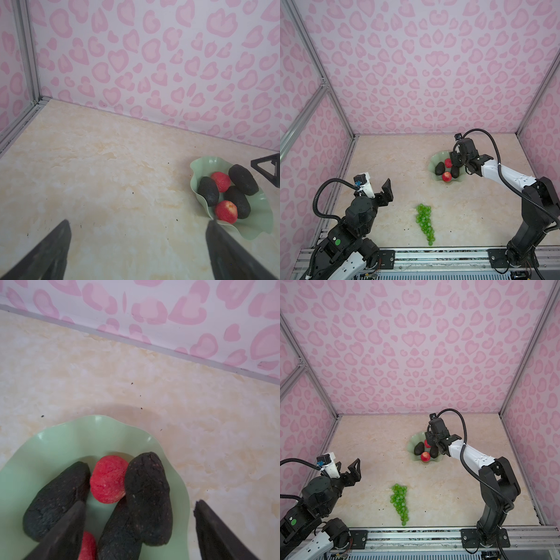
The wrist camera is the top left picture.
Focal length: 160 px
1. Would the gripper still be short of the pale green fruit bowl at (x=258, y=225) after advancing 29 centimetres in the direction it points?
no
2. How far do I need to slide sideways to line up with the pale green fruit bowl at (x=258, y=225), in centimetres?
Should be 30.4 centimetres right.
